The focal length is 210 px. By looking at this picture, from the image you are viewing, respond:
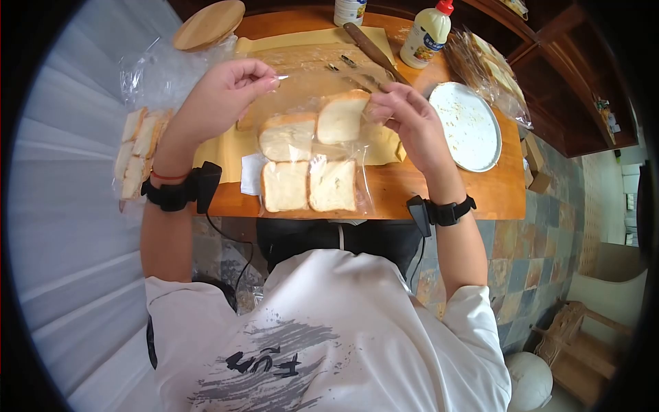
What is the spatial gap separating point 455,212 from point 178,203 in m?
0.39

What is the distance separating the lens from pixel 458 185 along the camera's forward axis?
27.9 centimetres

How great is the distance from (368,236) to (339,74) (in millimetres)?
525

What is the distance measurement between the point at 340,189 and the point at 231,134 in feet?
0.84

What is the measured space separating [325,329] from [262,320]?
0.09 m

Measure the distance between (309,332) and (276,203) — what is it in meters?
0.23

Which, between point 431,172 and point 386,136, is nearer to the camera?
point 431,172

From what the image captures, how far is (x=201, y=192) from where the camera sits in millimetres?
238

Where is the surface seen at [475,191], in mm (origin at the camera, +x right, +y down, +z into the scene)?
(345, -54, 419)

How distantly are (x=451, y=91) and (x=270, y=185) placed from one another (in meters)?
0.48

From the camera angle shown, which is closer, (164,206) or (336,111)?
(164,206)

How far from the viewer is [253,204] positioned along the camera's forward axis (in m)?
0.40

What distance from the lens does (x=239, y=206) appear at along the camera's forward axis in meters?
0.40

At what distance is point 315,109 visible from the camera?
0.903ft

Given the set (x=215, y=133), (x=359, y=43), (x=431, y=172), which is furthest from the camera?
(x=359, y=43)

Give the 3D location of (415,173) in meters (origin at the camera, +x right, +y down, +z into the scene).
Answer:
(0.174, -0.083, 0.409)

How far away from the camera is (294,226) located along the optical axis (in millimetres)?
569

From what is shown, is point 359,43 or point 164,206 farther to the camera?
point 359,43

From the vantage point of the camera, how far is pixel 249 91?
190 mm

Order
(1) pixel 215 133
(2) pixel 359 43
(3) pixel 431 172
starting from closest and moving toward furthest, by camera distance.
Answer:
(1) pixel 215 133, (3) pixel 431 172, (2) pixel 359 43

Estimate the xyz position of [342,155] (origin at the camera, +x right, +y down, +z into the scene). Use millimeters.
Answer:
(19, -105, 369)

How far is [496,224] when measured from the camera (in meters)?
1.20

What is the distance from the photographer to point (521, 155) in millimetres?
424
